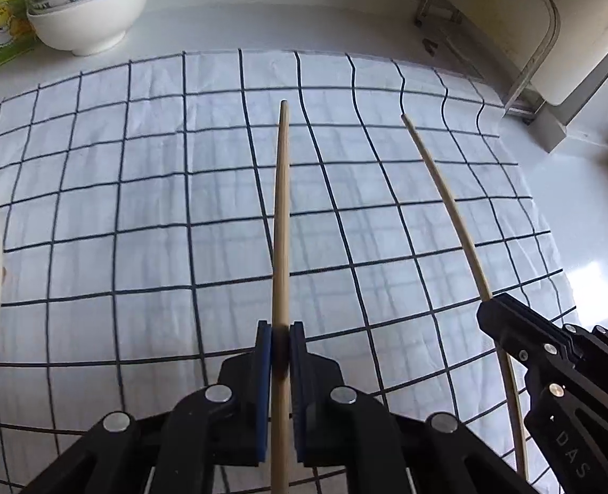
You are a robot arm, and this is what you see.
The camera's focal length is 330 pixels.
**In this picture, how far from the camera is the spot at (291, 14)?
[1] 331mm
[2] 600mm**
[1]

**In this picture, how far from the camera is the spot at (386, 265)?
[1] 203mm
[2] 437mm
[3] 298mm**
[1]

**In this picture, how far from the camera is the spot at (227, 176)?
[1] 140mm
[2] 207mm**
[2]

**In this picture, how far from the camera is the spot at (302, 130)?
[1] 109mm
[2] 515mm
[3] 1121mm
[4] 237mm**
[4]

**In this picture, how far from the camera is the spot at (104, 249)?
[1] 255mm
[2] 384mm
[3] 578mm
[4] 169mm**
[4]

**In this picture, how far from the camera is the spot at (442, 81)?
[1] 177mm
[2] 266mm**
[2]

